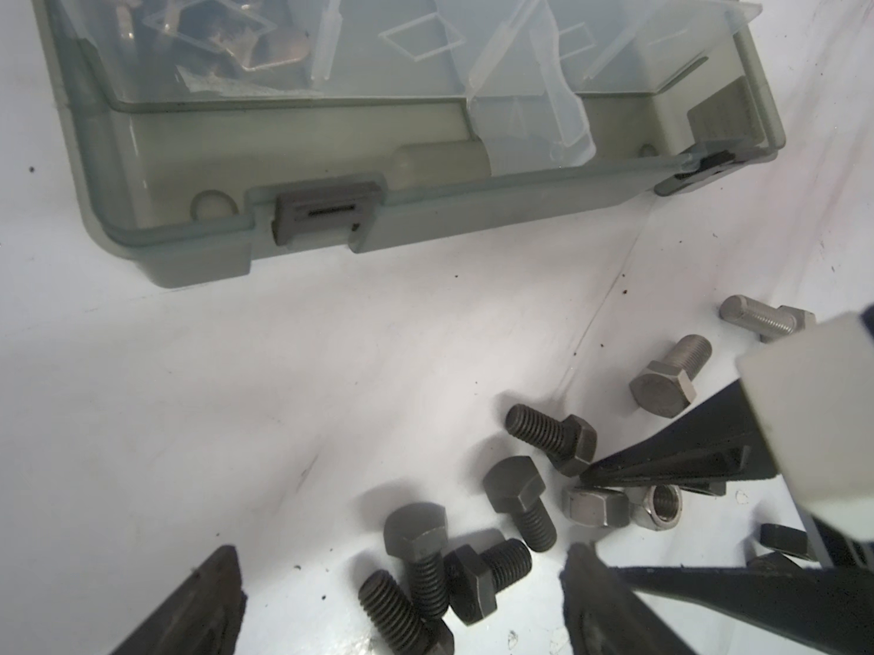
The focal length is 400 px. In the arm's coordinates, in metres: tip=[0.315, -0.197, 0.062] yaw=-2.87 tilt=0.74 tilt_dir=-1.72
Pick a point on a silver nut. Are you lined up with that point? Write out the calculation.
Silver nut: at (592, 506)
Where the gripper would land if it went straight down: (347, 522)
Gap right in the picture ≈ 0.097 m
Gap up in the picture ≈ 0.001 m
Picture right, in the arm's axes = (cos(yaw), sin(yaw)) = (cos(-2.87), sin(-2.87)) = (-0.963, -0.268)
Picture up, in the arm's axes = (-sin(yaw), cos(yaw)) = (0.268, -0.963)
Move = gap right · picture right + gap up · picture up = 0.097 · (-0.963, -0.268) + 0.001 · (0.268, -0.963) = (-0.093, -0.027) m
Target = tip + move = (0.315, -0.197) + (-0.093, -0.027) = (0.222, -0.224) m
Length of the move = √((-0.093)² + (-0.027)²) = 0.097 m
Lined up (within 0.02 m)? 0.097 ≥ 0.02, so no
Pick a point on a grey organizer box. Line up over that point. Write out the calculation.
Grey organizer box: at (211, 187)
Where the gripper would land if it went straight down: (347, 522)
Gap right in the picture ≈ -0.053 m
Gap up in the picture ≈ 0.112 m
Picture right, in the arm's axes = (cos(yaw), sin(yaw)) = (cos(-2.87), sin(-2.87)) = (-0.963, -0.268)
Picture up, in the arm's axes = (-sin(yaw), cos(yaw)) = (0.268, -0.963)
Move = gap right · picture right + gap up · picture up = -0.053 · (-0.963, -0.268) + 0.112 · (0.268, -0.963) = (0.081, -0.094) m
Target = tip + move = (0.315, -0.197) + (0.081, -0.094) = (0.396, -0.291) m
Length of the move = √(0.081² + (-0.094)²) = 0.124 m
Lined up before moving (within 0.02 m)? 0.124 ≥ 0.02, so no
